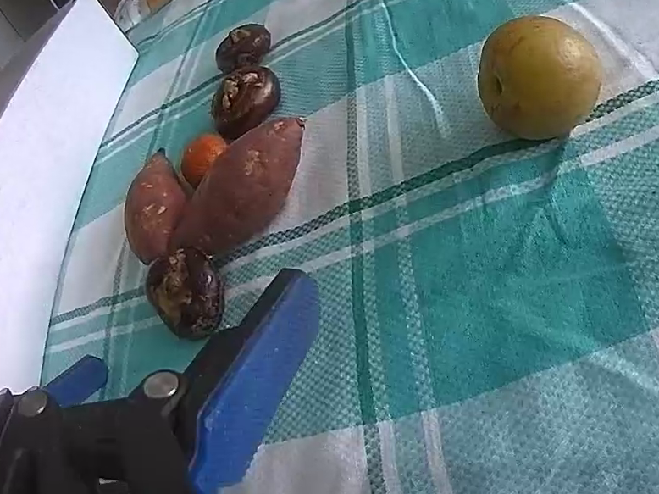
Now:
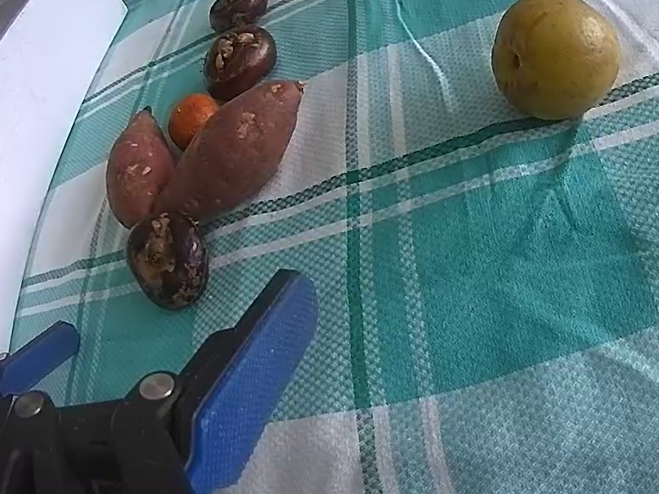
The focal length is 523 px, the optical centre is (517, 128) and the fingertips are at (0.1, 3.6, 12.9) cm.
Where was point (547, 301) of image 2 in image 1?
[539, 314]
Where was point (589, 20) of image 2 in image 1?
[565, 41]
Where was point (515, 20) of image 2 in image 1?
[495, 46]
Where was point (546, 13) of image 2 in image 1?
[523, 37]
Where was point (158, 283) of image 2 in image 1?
[177, 314]
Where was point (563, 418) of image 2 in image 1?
[556, 425]
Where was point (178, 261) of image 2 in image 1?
[194, 293]
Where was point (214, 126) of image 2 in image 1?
[223, 164]
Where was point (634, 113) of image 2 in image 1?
[619, 127]
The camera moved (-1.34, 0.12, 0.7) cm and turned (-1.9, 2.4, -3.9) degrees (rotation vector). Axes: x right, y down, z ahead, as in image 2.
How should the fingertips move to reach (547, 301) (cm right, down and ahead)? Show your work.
Match in image 1: (539, 314)
Lens distortion: small
With the camera's turn undone = (539, 314) rotated by (1.9, -2.4, 3.9) degrees = (505, 295)
Shift in x = 505 − 547 = -42 px
Pixels from centre = 505 − 517 = -12 px
Depth = (focal length × move right − pixels from centre × move ahead) / shift = (523 × (-1.34) − (-12) × 0.7) / (-42) = (-700.82 − (-8.4)) / (-42) = -692.42 / (-42) = 16.5 cm
Right of the camera ≈ 1.0 cm
Down from the camera ≈ 5.7 cm
Offset = (right, down, depth) − fingertips = (1.0, 5.7, 16.5) − (0.1, 3.6, 12.9) = (0.9, 2.1, 3.6) cm
Is that point where the fingertips would close? no
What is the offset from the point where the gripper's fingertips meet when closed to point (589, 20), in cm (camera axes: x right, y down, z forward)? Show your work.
Match in image 1: (565, 41)
Lens distortion: small
With the camera's turn undone = (565, 41) rotated by (1.9, -2.4, 3.9) degrees = (550, 26)
Shift in x = 550 − 589 = -39 px
Pixels from centre = 550 − 517 = 33 px
Depth = (focal length × move right − pixels from centre × move ahead) / shift = (523 × (-1.34) − 33 × 0.7) / (-39) = (-700.82 − 23.1) / (-39) = -723.92 / (-39) = 18.6 cm
Right of the camera = (x − centre x) × depth / focal length = (589 − 517) × 18.6 / 523 = 2.6 cm
Down from the camera = (y − centre y) × depth / focal length = (20 − 128) × 18.6 / 523 = -3.8 cm
Offset = (right, down, depth) − fingertips = (2.6, -3.8, 18.6) − (0.1, 3.6, 12.9) = (2.5, -7.4, 5.7) cm
Is that point where the fingertips would close? no
